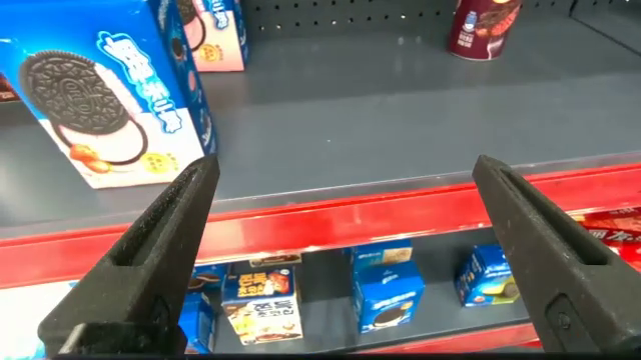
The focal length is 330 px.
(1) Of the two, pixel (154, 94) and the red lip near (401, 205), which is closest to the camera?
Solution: pixel (154, 94)
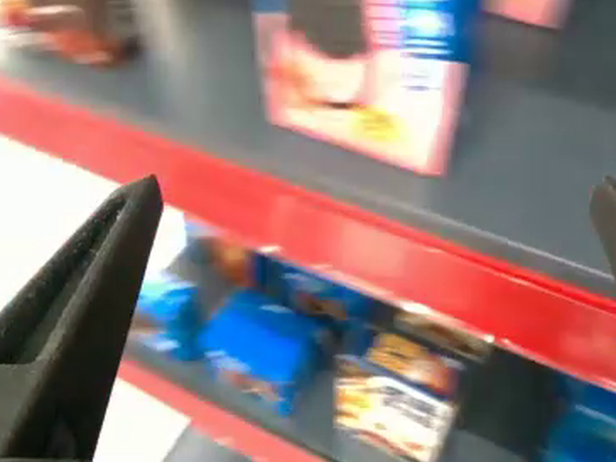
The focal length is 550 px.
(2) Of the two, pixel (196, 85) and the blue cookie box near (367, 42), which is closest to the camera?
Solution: the blue cookie box near (367, 42)
